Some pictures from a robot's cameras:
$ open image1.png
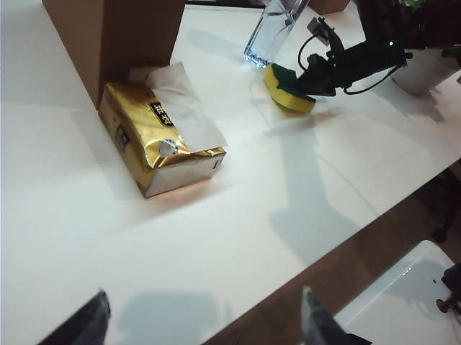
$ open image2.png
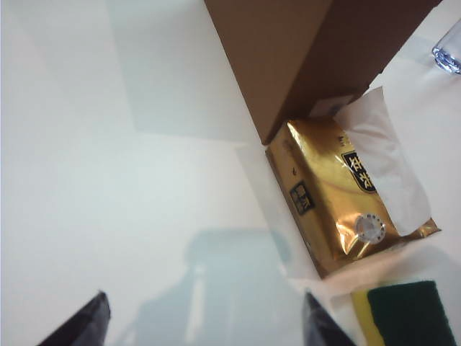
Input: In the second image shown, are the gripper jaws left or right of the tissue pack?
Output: left
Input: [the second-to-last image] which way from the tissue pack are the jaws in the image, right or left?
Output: right
